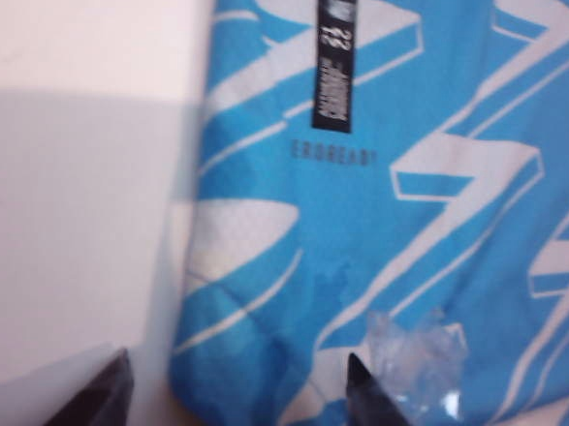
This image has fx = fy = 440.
[request] Is the black label at 334,47 left or right of the robot hand?
A. left B. right
[reply] B. right
[request] up or down, gripper frame, gripper line to the black label at 334,47, how far
A. down 0.053 meters B. up 0.053 meters
[reply] B. up 0.053 meters
